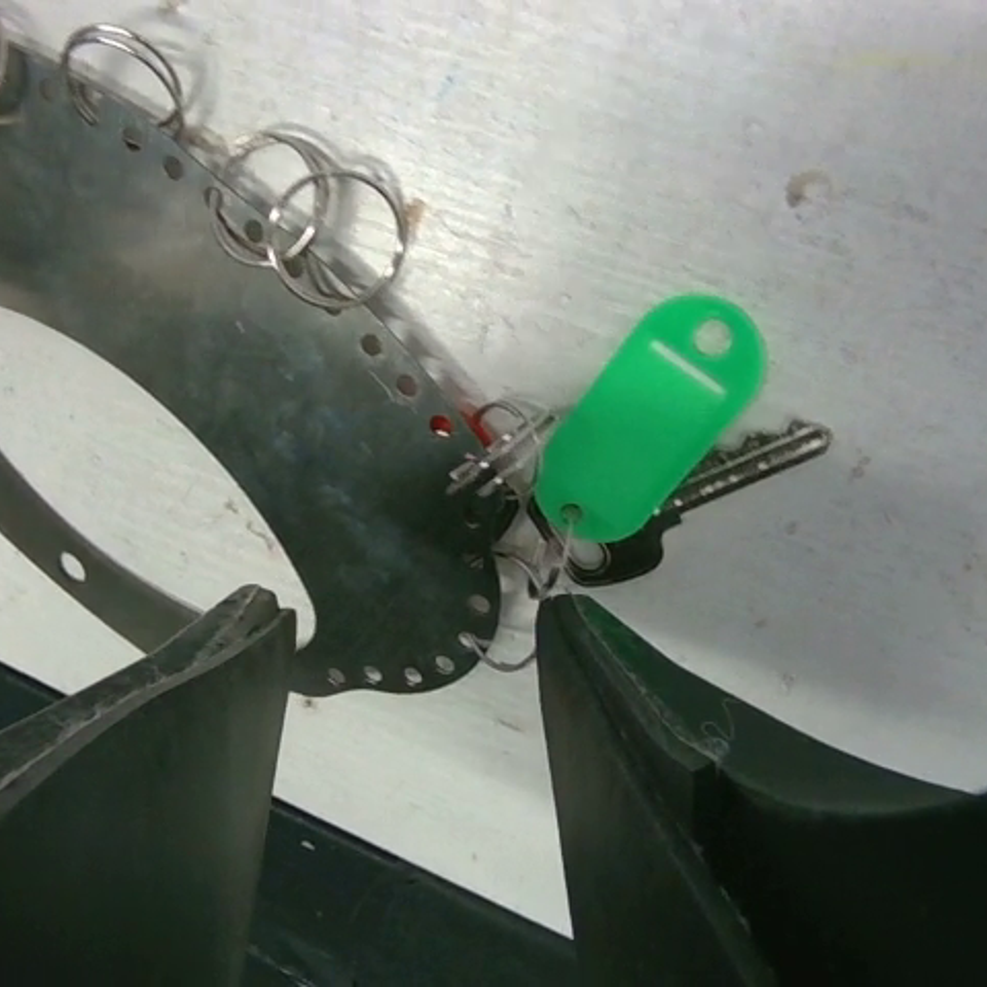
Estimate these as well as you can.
The green-tagged key seen at x=679, y=381 measures 2 centimeters across.
Physically, the green-tagged key seen at x=679, y=381 is about 5 centimeters in length.
Measured from the camera, the green-tagged key seen at x=679, y=381 is 15 centimeters away.
